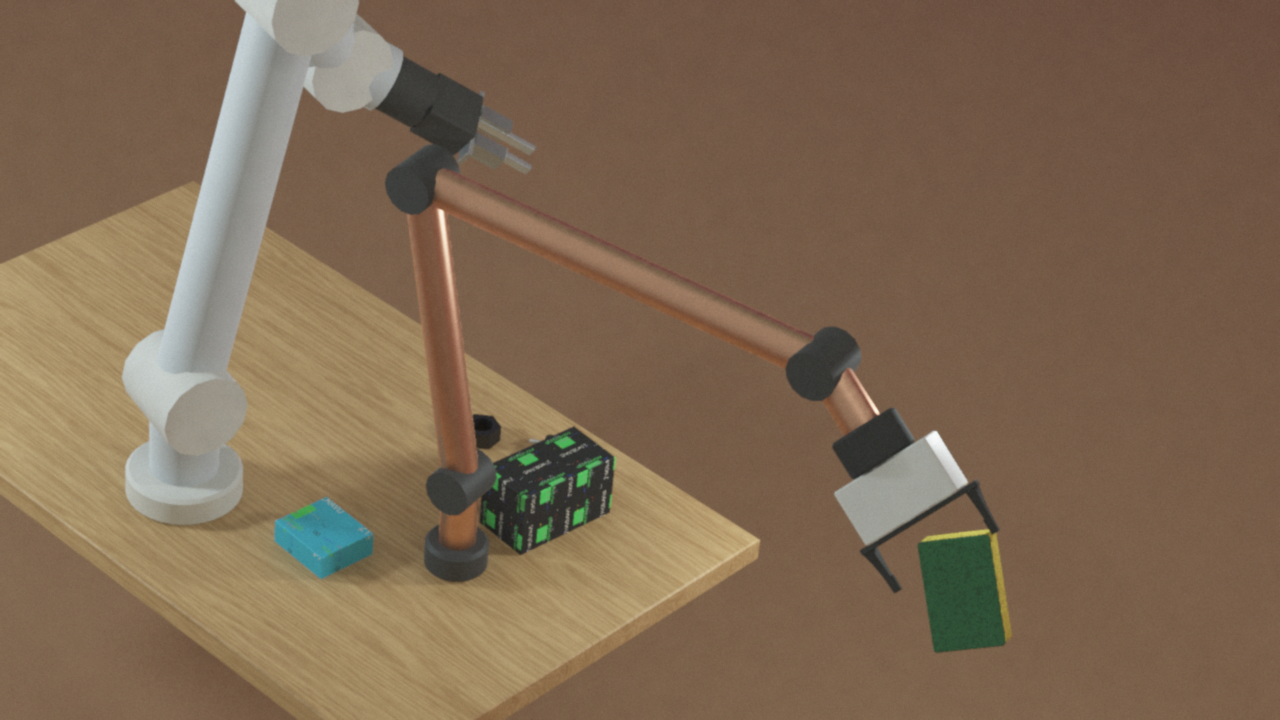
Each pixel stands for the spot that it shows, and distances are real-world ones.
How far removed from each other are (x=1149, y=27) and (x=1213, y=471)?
1.436m

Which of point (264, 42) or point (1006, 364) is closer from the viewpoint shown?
point (264, 42)

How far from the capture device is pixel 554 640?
3108mm

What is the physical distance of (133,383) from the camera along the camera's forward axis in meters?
3.170

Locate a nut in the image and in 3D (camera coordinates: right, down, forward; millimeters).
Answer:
[486,431], at (-175, 81, 3363)

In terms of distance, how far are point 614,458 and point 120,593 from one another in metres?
1.099

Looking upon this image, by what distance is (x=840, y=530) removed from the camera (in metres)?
4.339

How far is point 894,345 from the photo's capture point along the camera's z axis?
4.747m

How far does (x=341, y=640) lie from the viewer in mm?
3077

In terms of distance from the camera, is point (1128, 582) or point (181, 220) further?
point (1128, 582)

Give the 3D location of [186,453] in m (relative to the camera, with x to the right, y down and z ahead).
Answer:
(-0.485, 0.100, 3.156)

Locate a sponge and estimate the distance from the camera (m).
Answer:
(964,591), 2.807 m

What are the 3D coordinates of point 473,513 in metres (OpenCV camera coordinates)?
(-0.177, 0.163, 3.140)

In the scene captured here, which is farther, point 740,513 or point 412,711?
point 740,513

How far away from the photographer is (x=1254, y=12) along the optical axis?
5.813m

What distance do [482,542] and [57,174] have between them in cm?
200.3

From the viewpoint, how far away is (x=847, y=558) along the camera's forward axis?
4.287 meters

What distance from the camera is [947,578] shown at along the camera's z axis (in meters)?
2.811

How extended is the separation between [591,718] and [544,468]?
82.1cm
